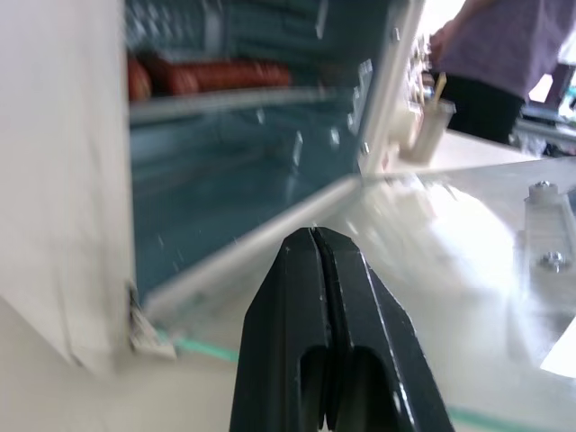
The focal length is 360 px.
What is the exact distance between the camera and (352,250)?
7.9 cm

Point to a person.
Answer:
(504, 44)

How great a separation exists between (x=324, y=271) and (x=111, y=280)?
108 mm

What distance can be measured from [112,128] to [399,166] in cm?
44.9

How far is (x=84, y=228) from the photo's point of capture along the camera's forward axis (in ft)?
0.43

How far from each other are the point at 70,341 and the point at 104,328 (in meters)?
0.02

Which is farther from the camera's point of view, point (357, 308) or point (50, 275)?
point (50, 275)

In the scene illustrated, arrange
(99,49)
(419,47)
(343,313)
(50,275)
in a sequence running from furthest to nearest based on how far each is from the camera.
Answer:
(419,47), (50,275), (99,49), (343,313)

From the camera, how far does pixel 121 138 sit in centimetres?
11.8

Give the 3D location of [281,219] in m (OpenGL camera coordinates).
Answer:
(-0.005, -0.002, -0.259)

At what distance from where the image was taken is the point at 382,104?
33.7 cm

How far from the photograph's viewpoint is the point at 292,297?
6.5cm

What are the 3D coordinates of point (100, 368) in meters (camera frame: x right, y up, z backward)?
(-0.092, -0.075, -0.172)

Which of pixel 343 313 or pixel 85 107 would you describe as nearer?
pixel 343 313

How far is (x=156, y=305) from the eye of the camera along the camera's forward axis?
0.17m

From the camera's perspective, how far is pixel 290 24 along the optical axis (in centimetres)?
33.0

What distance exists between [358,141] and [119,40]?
29.0 centimetres

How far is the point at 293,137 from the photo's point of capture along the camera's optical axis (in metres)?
0.41
